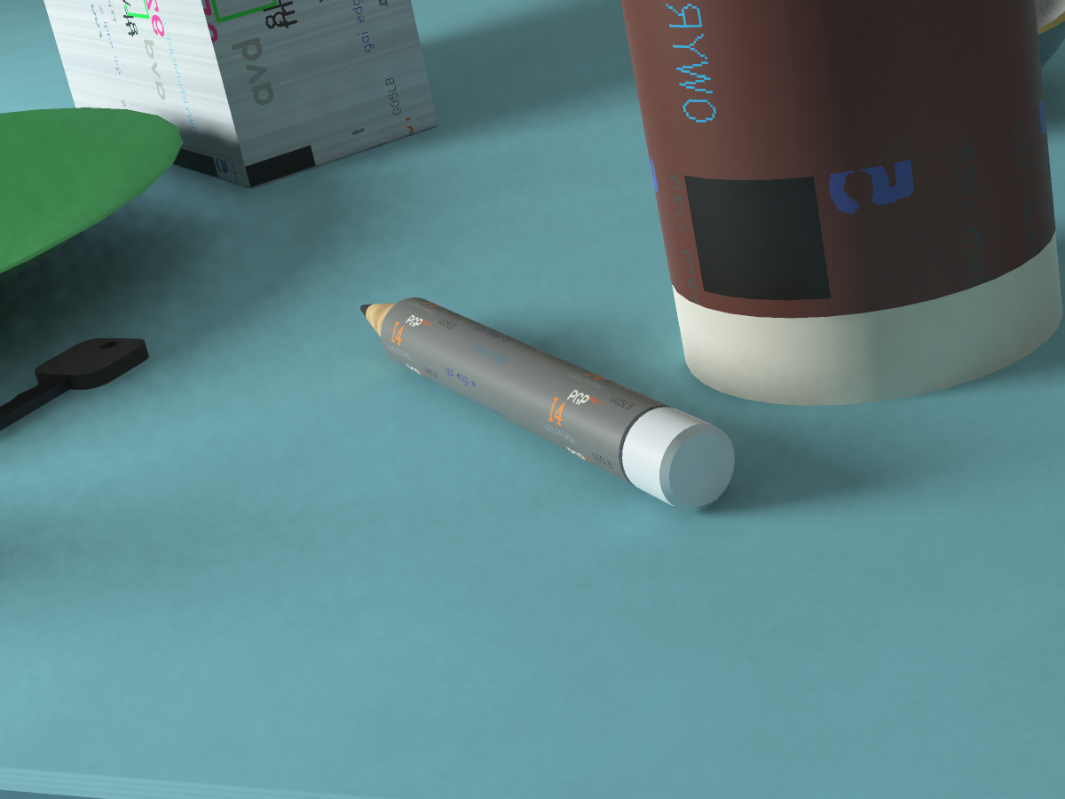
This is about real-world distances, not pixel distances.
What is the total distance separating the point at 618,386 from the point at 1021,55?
79 millimetres

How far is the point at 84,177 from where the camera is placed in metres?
0.482

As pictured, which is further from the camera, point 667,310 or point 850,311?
point 667,310

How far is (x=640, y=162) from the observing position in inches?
17.25

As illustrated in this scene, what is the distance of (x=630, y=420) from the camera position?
0.259 m

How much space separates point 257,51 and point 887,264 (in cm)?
26.1

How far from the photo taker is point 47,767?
0.737ft

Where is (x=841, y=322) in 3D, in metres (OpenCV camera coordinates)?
(0.048, -0.012, 0.274)

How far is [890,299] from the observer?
0.271m

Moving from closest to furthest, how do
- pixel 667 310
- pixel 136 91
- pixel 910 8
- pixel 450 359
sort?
pixel 910 8 < pixel 450 359 < pixel 667 310 < pixel 136 91

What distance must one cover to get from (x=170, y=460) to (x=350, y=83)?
0.211 metres

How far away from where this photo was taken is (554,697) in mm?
216

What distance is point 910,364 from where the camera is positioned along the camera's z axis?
0.903 feet

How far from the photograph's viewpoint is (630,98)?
1.651ft

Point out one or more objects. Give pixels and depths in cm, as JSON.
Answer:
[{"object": "marker", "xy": [561, 402], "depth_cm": 27.4}]

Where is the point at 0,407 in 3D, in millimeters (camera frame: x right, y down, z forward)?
(-105, 2, 351)

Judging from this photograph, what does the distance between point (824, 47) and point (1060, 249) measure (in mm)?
89

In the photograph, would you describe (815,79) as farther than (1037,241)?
No
